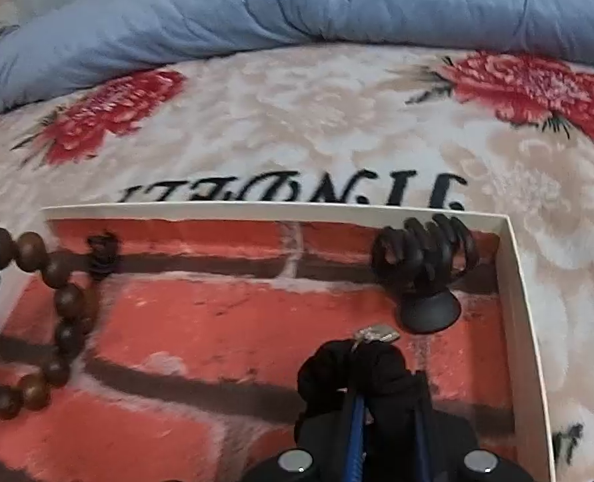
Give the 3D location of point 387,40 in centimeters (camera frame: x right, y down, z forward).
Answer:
(11.1, -28.0, 51.2)

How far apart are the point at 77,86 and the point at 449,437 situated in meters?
0.783

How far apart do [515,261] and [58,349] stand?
0.837 ft

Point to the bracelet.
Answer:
(19, 331)

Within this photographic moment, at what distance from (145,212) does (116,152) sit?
190 millimetres

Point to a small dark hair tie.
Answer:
(102, 256)

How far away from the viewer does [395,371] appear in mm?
107

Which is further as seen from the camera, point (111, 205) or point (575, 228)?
point (111, 205)

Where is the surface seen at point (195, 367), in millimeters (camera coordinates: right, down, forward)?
(-53, 62, 196)

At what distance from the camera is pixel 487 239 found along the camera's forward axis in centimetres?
20.4

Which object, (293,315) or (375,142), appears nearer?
(293,315)

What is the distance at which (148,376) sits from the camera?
19.5cm

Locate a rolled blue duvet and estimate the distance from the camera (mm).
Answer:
(417, 6), 467 mm

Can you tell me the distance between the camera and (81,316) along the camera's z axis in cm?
21.5

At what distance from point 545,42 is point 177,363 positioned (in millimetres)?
562

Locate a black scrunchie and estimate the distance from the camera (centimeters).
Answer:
[363, 372], 10.7 centimeters

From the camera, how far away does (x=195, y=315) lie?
0.220 m

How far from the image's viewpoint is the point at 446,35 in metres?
0.477

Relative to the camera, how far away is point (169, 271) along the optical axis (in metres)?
0.248

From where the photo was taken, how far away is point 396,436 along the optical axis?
0.316 feet

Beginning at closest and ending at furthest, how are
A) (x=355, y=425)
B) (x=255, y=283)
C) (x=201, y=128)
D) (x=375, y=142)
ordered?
(x=355, y=425) < (x=255, y=283) < (x=375, y=142) < (x=201, y=128)
